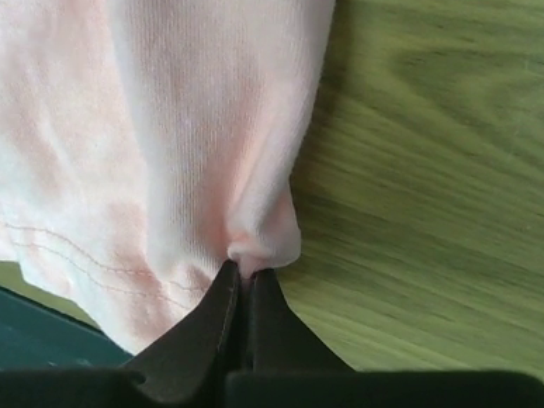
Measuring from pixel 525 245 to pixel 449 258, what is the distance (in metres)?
0.019

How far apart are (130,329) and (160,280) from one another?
0.086ft

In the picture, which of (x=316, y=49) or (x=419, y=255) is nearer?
(x=316, y=49)

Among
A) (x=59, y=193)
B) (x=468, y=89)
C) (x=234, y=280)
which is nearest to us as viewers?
(x=468, y=89)

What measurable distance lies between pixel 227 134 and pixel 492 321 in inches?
3.47

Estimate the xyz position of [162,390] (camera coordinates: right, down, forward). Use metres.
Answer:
(-0.014, 0.023, 0.069)

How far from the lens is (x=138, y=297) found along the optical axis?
6.64 inches

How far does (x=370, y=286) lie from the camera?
0.157m

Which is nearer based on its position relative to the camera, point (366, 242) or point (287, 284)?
point (366, 242)

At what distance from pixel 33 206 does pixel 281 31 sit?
0.100m

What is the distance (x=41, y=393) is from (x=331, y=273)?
0.130 m

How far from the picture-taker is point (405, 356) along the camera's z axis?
177mm

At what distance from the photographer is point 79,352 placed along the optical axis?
296 millimetres

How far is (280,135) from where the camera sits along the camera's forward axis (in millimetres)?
116

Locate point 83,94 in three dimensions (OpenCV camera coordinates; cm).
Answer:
(-4.5, -2.6, 13.0)

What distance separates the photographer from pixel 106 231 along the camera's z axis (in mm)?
159

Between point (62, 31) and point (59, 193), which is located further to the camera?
point (59, 193)

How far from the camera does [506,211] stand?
119 millimetres

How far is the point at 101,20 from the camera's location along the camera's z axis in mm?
114

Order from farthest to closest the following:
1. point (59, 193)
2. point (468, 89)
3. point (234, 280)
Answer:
point (59, 193)
point (234, 280)
point (468, 89)

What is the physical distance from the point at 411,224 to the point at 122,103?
73 mm

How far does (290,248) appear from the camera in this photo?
14.2 cm

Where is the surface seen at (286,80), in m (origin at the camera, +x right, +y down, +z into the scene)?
(0.003, -0.024, 0.108)
